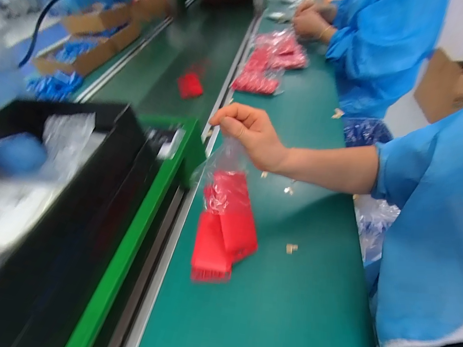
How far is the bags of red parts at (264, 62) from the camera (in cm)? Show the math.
Endpoints: (231, 89), (294, 35)
Physical size ≈ 28.3 cm
Apparent size = √((294 - 231)² + (89 - 35)²) = 83 px
Focal length ≈ 230 px
Distance from the camera = focal length · physical size / apparent size = 230 · 28.3 / 83 = 78.4 cm
